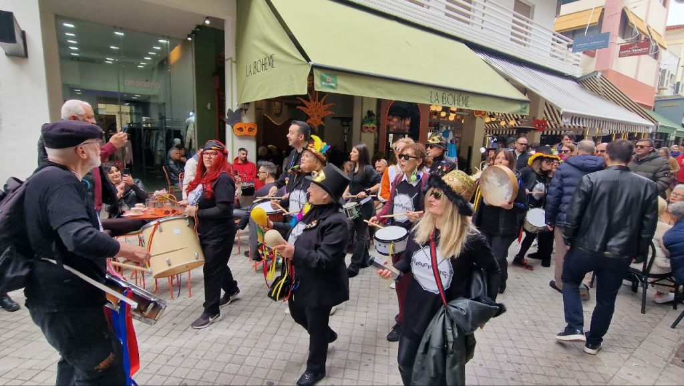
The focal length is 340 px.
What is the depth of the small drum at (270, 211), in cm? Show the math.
Edge pixels: (260, 202), (284, 221)
Physical size ~ 38.5 cm
Apparent size = sqrt((284 - 260)**2 + (221 - 202)**2) = 31 px
Depth = focal length * physical size / apparent size = 340 * 38.5 / 31 = 422.3 cm
